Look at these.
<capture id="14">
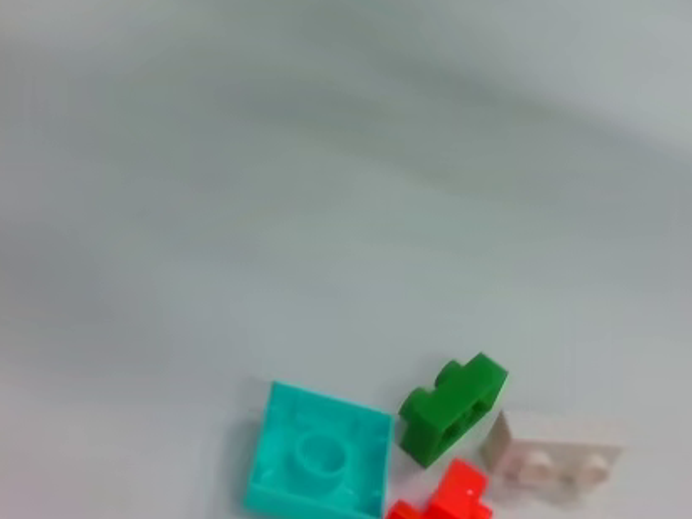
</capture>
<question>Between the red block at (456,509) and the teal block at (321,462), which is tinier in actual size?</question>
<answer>the red block</answer>
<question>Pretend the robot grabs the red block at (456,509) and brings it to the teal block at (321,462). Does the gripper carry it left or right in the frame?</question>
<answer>left</answer>
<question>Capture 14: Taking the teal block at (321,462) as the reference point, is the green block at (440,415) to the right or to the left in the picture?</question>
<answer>right</answer>
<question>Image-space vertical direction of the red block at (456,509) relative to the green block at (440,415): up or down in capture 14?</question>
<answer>down</answer>
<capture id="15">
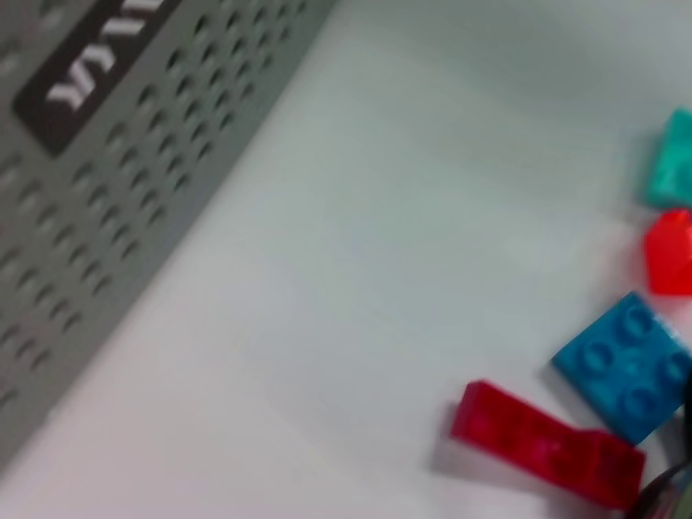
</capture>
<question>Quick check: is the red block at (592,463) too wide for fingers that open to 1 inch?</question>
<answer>no</answer>
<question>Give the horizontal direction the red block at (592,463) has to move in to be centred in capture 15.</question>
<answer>left</answer>
